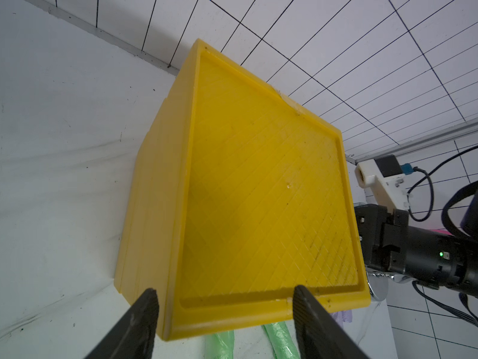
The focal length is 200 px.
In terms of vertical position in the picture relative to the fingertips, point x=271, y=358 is further down.
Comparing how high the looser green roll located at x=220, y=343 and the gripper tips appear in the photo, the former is lower.
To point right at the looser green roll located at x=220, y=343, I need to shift 0mm left and 243mm down.
